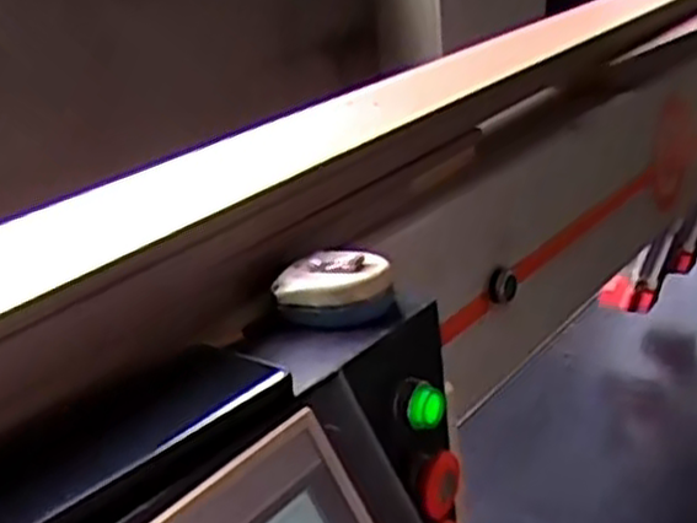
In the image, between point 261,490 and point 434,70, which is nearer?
point 261,490

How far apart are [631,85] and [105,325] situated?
2.786 ft

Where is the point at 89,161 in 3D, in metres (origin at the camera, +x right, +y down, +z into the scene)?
(-0.437, -0.169, 1.559)

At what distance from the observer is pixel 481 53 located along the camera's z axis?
1.225 meters

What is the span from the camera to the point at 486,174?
2.742 ft

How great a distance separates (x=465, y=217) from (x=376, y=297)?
1.303 feet

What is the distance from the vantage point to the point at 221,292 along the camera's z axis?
52.3 cm

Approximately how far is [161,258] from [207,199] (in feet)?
1.719

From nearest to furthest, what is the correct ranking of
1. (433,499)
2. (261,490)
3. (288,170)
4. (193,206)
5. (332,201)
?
(261,490), (433,499), (332,201), (288,170), (193,206)

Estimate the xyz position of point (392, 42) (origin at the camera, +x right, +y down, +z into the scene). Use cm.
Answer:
(8.6, -42.9, 182.6)

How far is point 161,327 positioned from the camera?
0.488 m

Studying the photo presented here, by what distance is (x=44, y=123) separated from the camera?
151.5 centimetres

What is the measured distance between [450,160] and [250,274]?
280 millimetres

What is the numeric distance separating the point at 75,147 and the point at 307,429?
1.213 m

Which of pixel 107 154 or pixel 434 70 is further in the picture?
pixel 107 154

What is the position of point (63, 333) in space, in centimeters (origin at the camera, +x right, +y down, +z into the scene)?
(-13.7, 3.5, 44.3)

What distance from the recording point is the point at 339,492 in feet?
1.441

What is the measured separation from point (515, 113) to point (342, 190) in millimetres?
321

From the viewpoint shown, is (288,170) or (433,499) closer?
(433,499)

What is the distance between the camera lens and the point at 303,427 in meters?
0.436

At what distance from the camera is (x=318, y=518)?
0.426 meters

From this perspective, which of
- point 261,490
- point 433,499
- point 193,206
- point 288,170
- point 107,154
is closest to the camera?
point 261,490

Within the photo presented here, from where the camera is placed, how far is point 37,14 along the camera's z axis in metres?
1.467
